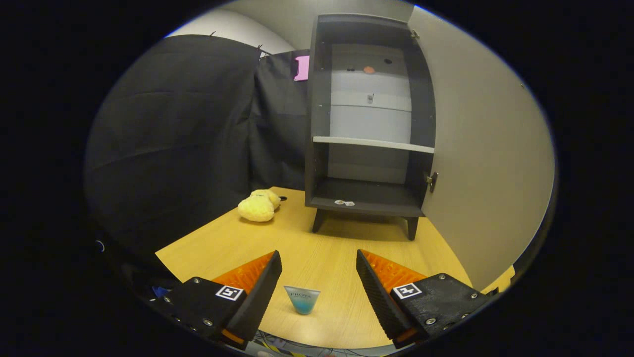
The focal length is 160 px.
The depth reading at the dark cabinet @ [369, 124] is 0.61 m.
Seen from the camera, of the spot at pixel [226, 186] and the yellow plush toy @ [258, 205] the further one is the spot at pixel [226, 186].
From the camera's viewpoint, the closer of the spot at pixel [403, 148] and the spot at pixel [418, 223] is the spot at pixel [403, 148].
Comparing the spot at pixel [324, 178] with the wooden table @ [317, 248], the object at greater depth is the spot at pixel [324, 178].
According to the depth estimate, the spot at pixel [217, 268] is 0.28 m from the camera.
